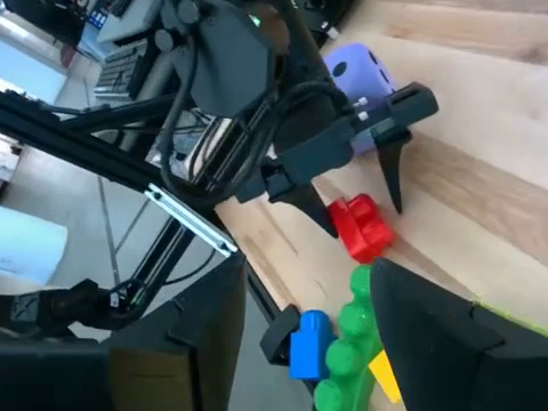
> Does the gap between the lens and the spot at (125, 155) exceed 80 cm?
1) No 2) Yes
1)
> Give me the depth of the spot at (251, 315).
1) 43.1 cm 2) 67.6 cm
1)
> For the spot at (57, 98) and the spot at (226, 111), how much farther from the camera is the first?
1) 464.4 cm 2) 772.7 cm 3) 1285.9 cm 4) 279.1 cm
1)
> For the spot at (331, 99) and the spot at (498, 328), which is farther from the camera?
1) the spot at (498, 328) 2) the spot at (331, 99)
2)
> At what distance from the camera does the spot at (380, 131) appear?
1) 29.3 cm 2) 56.9 cm
1)
> What distance is there between the spot at (331, 99) and the spot at (57, 98)?
1) 559.1 cm 2) 920.0 cm 3) 339.8 cm
1)
